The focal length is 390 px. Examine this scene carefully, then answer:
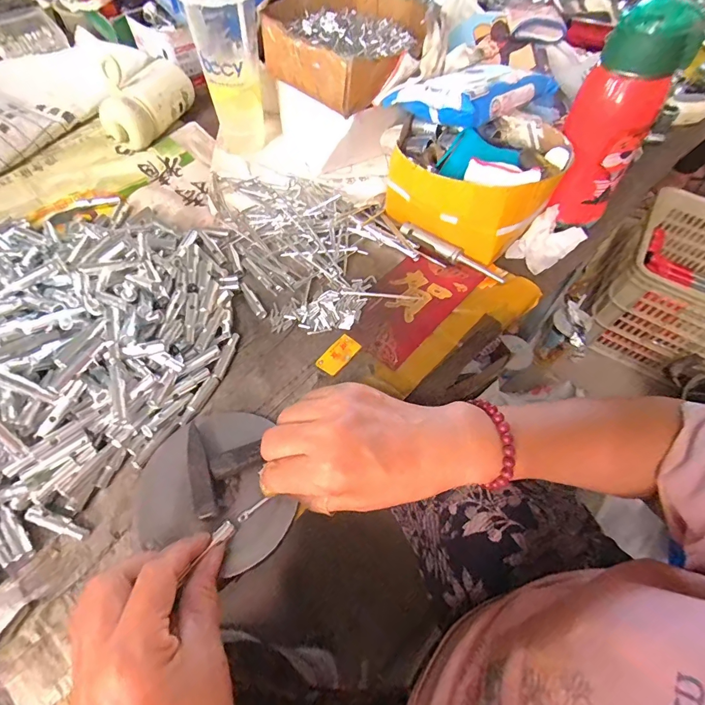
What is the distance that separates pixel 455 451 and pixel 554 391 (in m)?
0.709

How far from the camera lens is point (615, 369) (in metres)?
1.081

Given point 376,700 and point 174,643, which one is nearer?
point 174,643

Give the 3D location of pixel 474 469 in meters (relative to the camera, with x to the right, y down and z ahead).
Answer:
(0.082, 0.078, 0.261)

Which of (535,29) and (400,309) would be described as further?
(535,29)

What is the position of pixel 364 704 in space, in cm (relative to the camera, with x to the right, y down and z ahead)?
(1.3, 36.9, 41.0)

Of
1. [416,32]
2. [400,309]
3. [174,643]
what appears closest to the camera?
[174,643]

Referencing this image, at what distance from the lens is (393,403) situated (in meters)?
0.276

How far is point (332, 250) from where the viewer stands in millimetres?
454

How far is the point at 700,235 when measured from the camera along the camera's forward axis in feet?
3.422

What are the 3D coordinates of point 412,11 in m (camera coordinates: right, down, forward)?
(0.075, -0.426, 0.489)

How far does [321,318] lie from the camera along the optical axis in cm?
41.1

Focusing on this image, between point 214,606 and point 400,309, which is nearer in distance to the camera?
point 214,606

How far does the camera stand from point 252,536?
291mm

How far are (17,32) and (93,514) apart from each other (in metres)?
0.893

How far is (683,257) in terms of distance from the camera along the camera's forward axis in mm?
1095

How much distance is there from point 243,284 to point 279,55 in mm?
282

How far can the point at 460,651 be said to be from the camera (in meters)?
0.355

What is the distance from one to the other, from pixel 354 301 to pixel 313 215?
5.26 inches

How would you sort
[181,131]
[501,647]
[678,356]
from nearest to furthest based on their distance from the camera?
[501,647]
[181,131]
[678,356]

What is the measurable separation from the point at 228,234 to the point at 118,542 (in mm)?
336

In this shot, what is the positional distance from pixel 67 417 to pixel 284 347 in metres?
0.190

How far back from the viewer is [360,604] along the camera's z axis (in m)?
0.752
